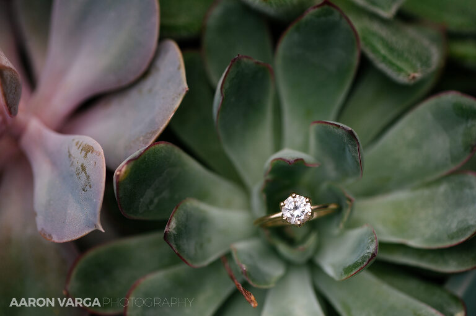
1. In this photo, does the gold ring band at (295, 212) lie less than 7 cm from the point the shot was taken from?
Nope
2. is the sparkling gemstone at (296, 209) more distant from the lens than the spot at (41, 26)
Nope
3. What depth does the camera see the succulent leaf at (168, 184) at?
14.9 cm
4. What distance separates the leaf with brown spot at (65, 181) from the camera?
14.6 cm
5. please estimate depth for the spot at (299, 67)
16.2 cm
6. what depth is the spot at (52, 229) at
14.3 cm
